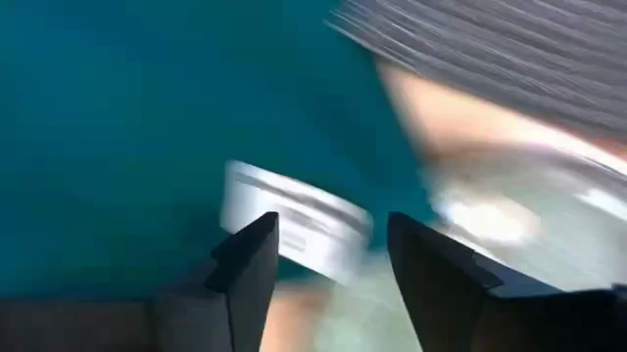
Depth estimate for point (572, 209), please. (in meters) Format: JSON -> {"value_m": 0.161}
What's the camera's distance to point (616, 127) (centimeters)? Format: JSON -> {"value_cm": 15.7}
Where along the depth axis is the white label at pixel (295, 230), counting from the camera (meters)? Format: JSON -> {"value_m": 0.164}
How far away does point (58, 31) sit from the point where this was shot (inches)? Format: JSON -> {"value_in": 6.1}
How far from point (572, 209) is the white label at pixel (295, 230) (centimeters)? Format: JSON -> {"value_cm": 14.3}
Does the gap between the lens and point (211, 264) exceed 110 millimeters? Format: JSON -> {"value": false}
